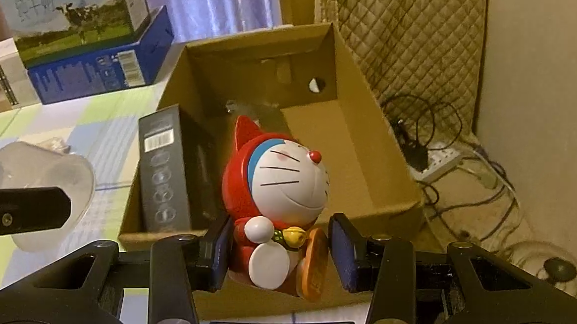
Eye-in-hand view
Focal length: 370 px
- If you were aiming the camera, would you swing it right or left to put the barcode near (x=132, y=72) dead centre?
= left
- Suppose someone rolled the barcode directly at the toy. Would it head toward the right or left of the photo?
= right
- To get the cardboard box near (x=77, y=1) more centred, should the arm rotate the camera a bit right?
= no
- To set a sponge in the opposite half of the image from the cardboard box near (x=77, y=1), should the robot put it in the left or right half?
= right
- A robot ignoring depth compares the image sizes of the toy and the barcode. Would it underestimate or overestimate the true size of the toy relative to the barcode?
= overestimate
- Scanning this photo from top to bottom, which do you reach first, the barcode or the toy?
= the barcode
